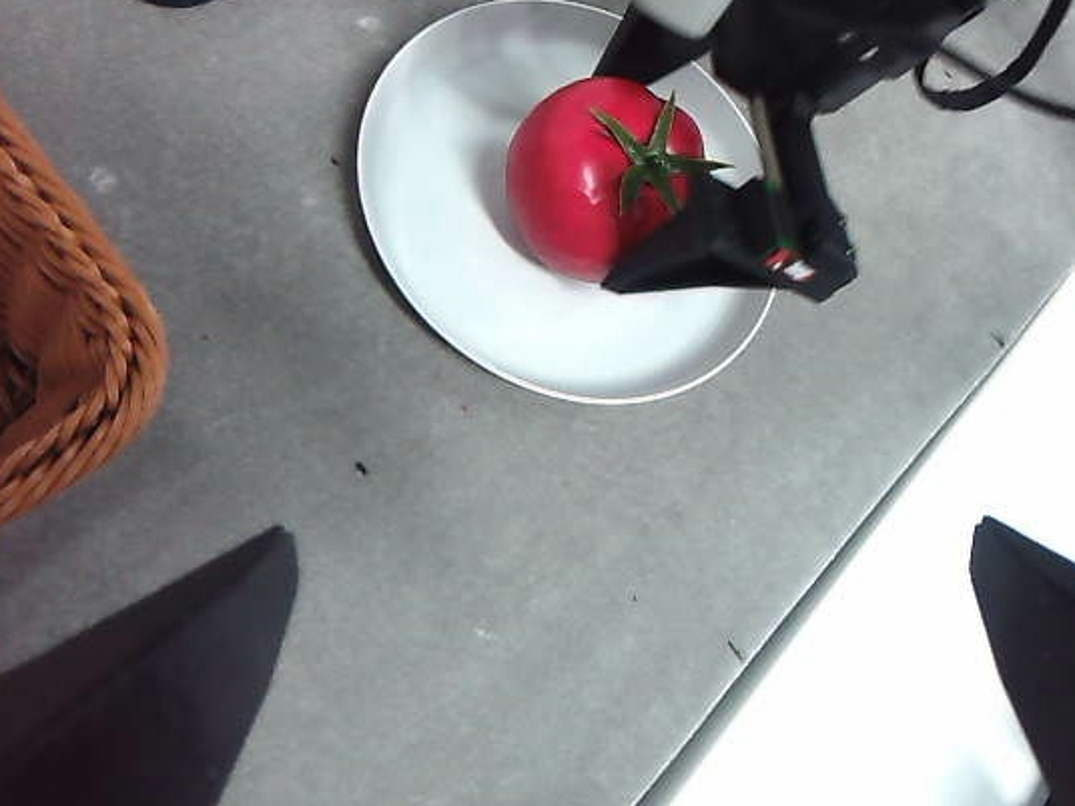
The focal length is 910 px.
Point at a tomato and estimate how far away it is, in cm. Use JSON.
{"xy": [570, 161], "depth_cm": 32.4}
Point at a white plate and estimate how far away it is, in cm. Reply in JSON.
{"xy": [450, 101], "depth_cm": 38.8}
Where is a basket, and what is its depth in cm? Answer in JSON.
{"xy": [71, 327], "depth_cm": 25.8}
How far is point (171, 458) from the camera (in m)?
0.303
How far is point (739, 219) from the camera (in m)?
0.306
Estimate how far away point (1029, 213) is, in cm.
51.5
